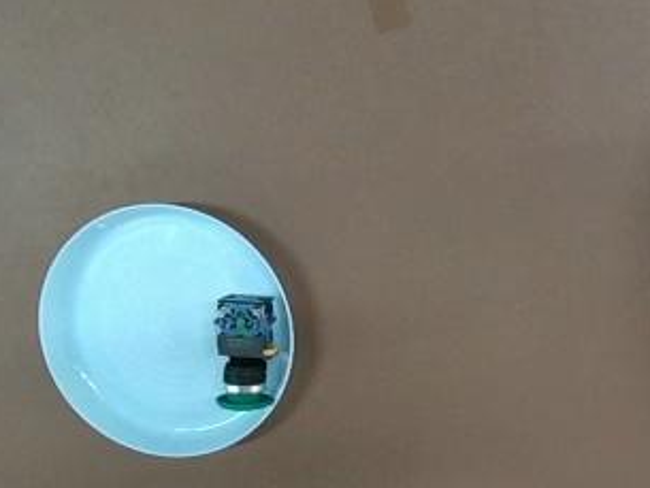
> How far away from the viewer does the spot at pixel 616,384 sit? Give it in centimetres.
55.8 centimetres.
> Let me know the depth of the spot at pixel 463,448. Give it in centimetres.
59.0 centimetres.
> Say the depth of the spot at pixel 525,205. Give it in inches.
22.0 inches.
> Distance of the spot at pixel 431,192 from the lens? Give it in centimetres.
57.2 centimetres.
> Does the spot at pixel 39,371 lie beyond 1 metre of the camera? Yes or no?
No.
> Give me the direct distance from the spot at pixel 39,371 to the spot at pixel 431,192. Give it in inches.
12.9 inches.
